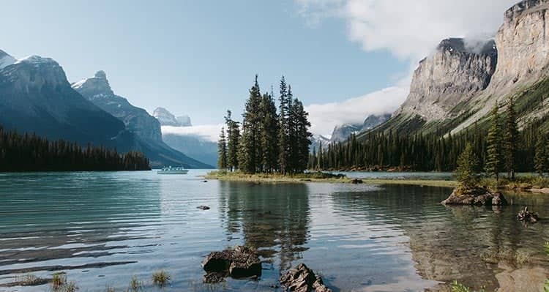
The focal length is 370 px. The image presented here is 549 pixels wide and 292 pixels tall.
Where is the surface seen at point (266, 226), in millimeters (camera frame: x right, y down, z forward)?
(-560, 5867, 27109)

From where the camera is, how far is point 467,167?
167 feet

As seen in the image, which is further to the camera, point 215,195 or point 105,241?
point 215,195

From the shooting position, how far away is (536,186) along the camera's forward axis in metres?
65.4

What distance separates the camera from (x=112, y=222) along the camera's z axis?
29.4m

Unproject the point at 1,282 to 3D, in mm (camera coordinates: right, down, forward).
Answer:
(-9843, 4941, 13430)

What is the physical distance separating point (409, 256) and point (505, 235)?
9792mm

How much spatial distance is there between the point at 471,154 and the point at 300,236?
46949 millimetres

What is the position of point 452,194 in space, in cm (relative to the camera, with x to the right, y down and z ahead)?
(2204, 597, 4600)

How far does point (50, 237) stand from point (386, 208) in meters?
30.5

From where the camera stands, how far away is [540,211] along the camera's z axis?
1439 inches

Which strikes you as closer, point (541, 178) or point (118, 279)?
point (118, 279)

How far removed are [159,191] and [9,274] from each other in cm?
5290

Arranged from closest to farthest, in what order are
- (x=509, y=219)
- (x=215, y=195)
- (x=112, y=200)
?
(x=509, y=219), (x=112, y=200), (x=215, y=195)

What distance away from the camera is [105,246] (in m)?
20.2

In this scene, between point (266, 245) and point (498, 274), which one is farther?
point (266, 245)

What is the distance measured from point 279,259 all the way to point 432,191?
52.4m

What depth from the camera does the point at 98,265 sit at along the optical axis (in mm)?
16297

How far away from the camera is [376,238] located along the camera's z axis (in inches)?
921

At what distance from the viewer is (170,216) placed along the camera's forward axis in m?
33.7

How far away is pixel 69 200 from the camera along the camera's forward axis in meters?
45.7

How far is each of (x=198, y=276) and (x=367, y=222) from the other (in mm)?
18783

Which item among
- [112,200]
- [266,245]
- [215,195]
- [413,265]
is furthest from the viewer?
[215,195]
